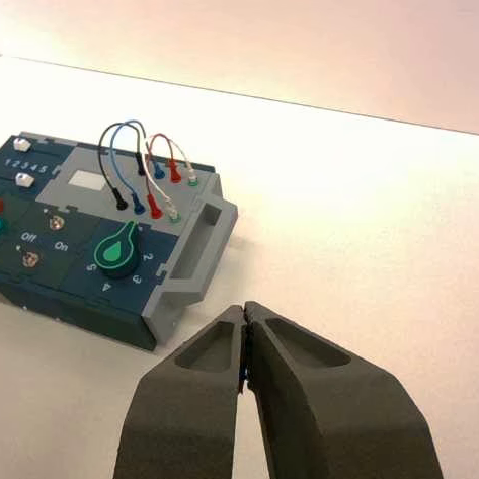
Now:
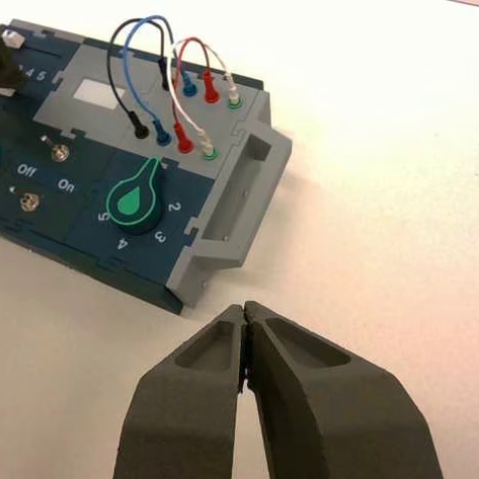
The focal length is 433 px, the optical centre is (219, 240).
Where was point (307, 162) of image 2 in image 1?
[252, 229]
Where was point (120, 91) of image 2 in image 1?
[107, 175]
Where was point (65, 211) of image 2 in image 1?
[60, 265]
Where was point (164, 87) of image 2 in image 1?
[140, 173]
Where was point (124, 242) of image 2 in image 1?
[107, 285]
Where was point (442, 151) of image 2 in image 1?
[357, 216]
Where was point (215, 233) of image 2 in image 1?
[180, 275]
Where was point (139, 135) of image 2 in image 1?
[120, 207]
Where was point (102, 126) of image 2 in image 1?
[91, 202]
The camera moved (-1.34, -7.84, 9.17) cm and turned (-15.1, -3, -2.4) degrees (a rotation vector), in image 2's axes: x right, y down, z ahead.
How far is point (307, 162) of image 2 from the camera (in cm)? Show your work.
Match in image 1: (252, 229)
Lens distortion: small
With the camera's turn undone = (252, 229) rotated by (15.1, 3, 2.4) degrees = (280, 113)
Disparity in y = 113 - 162 = -49 px
Pixels from centre = 113 - 240 = -127 px
Depth = (focal length * move down - pixels from centre * move ahead) / disparity = (433 * (-7.84) - (-127) * 9.17) / (-49) = (-3394.72 - (-1164.59)) / (-49) = -2230.13 / (-49) = 45.5 cm
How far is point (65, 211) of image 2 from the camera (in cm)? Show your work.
Match in image 1: (60, 265)
Lens distortion: small
With the camera's turn undone = (60, 265) rotated by (15.1, 3, 2.4) degrees = (84, 144)
Disparity in y = 144 - 211 = -67 px
Pixels from centre = 144 - 240 = -96 px
Depth = (focal length * move down - pixels from centre * move ahead) / disparity = (433 * (-7.84) - (-96) * 9.17) / (-67) = (-3394.72 - (-880.32)) / (-67) = -2514.4 / (-67) = 37.5 cm
